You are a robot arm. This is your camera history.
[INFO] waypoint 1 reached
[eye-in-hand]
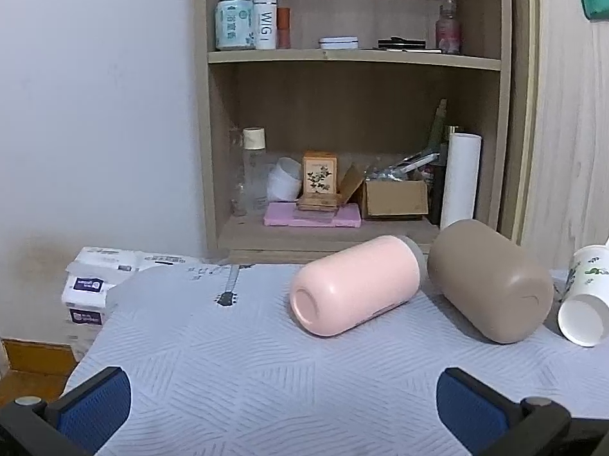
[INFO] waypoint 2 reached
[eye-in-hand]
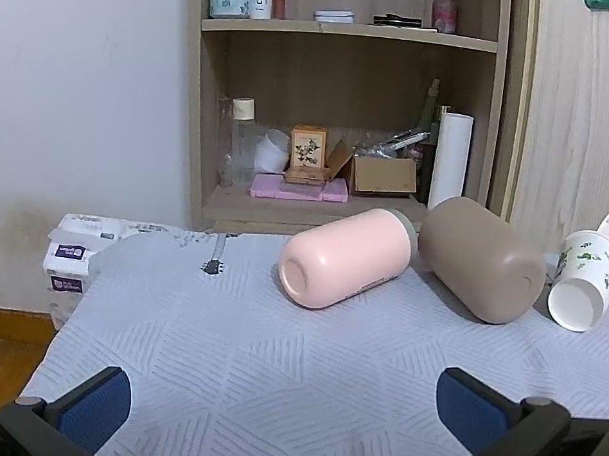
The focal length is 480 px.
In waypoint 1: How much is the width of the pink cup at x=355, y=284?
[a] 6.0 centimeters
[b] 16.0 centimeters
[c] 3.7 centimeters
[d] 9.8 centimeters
[a]
